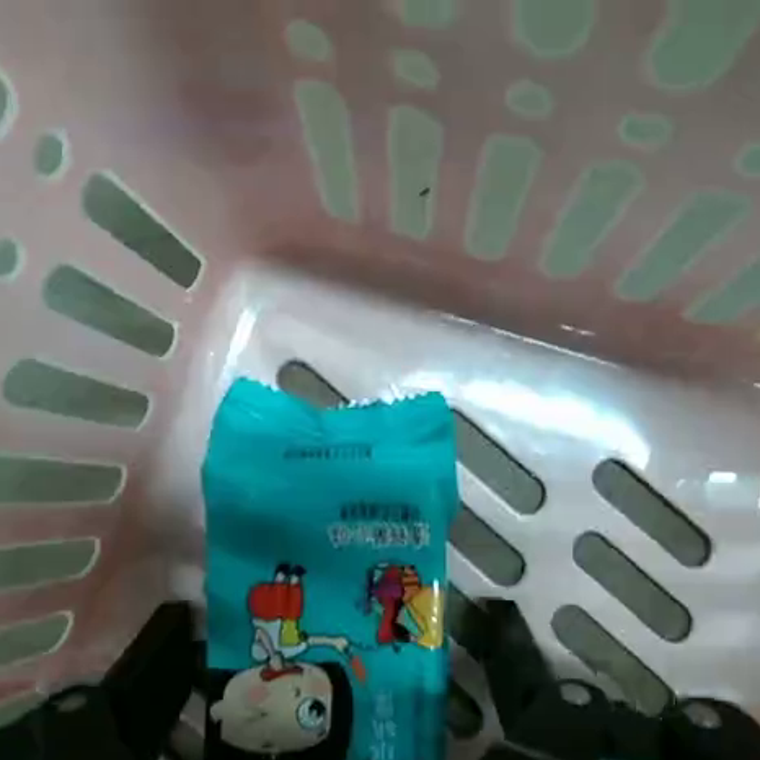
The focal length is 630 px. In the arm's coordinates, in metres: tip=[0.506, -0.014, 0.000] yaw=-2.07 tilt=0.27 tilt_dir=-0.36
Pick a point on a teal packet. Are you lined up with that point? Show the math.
Teal packet: pixel (328, 571)
Spot straight below the gripper: (342, 615)
Error right in the picture ≈ 0.001 m
Error up in the picture ≈ 0.015 m
Picture right, in the arm's axes = (cos(yaw), sin(yaw)) = (cos(-2.07), sin(-2.07)) = (-0.479, -0.878)
Picture up, in the arm's axes = (-sin(yaw), cos(yaw)) = (0.878, -0.479)
Move = error right × picture right + error up × picture up = 0.001 × (-0.479, -0.878) + 0.015 × (0.878, -0.479) = (0.013, -0.008) m
New position = tip + move = (0.506, -0.014) + (0.013, -0.008) = (0.519, -0.022) m
Length of the move = √(0.013² + (-0.008)²) = 0.015 m
Lined up (within 0.02 m)? 0.015 < 0.02, so yes
